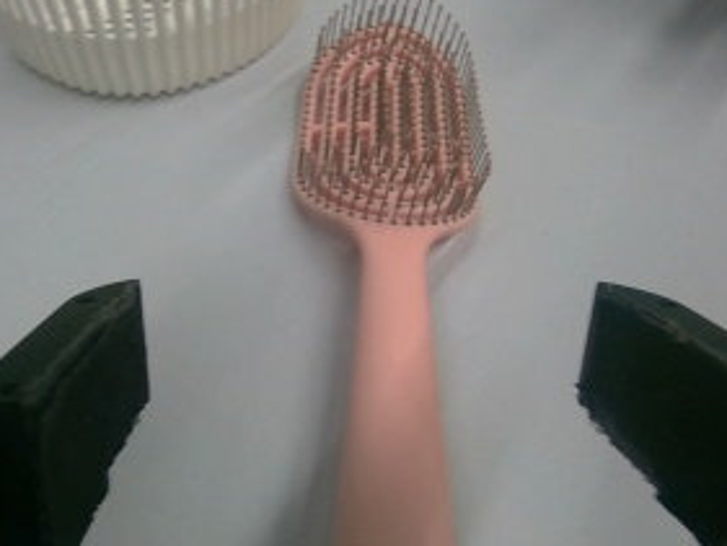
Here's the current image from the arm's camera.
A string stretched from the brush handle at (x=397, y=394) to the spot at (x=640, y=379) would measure 73 millimetres.
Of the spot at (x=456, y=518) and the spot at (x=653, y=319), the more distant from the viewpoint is the spot at (x=456, y=518).
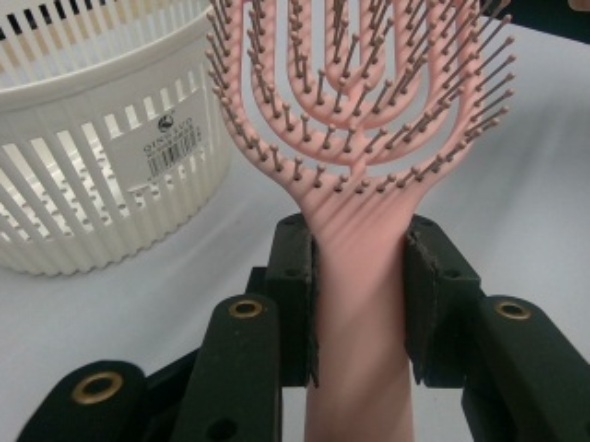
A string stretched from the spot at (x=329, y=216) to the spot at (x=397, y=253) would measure 17 millimetres.
